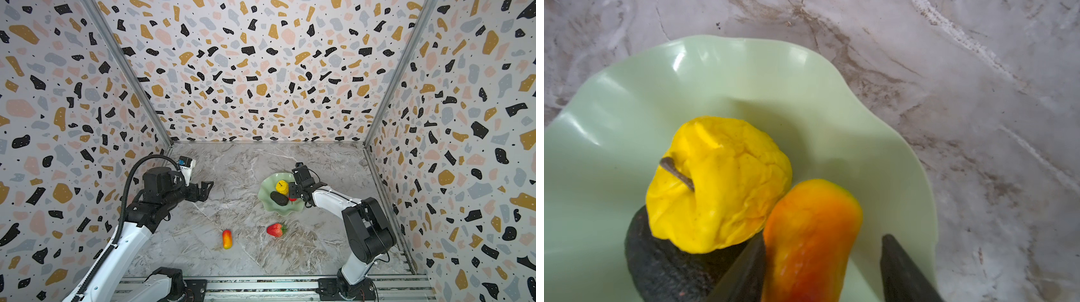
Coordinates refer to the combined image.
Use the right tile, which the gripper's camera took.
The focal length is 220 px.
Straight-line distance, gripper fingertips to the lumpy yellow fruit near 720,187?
Roughly 51mm.
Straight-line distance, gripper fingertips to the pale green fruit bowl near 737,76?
Roughly 94mm.
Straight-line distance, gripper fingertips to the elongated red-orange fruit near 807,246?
Roughly 13mm.
